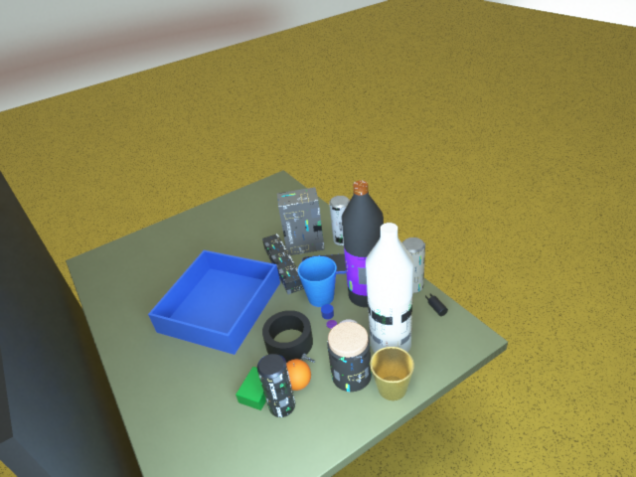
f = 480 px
Question: what's the real distance the plug near 437,305 to the cup near 392,370
Round it.
Answer: Approx. 20 cm.

Question: How much depth separates the plug near 437,305 from the spot at pixel 571,424? Round it.
Answer: Approx. 49 cm.

Question: Which is closer to where the photo was taken from, the cup near 392,370 or the box near 301,221?
Answer: The cup.

